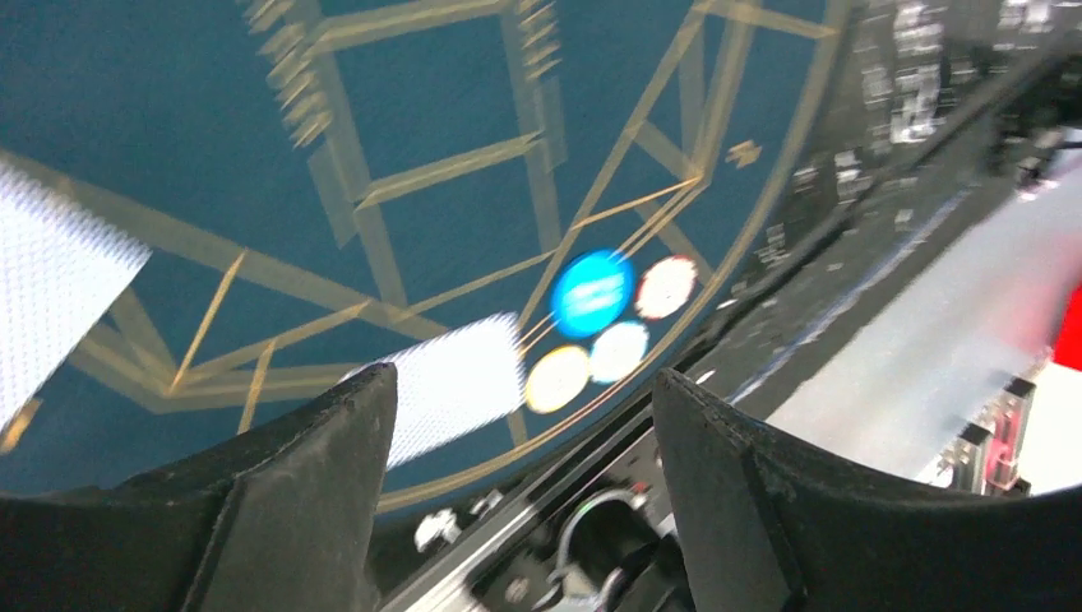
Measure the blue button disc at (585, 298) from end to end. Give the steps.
True span ≈ 5.6 cm
Edges: (556, 328), (624, 260)
Span in pixels = √((624 - 556)² + (328 - 260)²) = 96 px
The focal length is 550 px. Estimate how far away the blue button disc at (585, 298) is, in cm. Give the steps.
Depth = focal length · true span / span in pixels = 550 · 5.6 / 96 = 32.1 cm
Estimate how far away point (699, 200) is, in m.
0.338
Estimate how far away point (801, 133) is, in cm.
36.2
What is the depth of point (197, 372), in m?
0.231
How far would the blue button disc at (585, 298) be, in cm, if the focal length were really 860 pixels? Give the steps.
Depth = focal length · true span / span in pixels = 860 · 5.6 / 96 = 50.2 cm
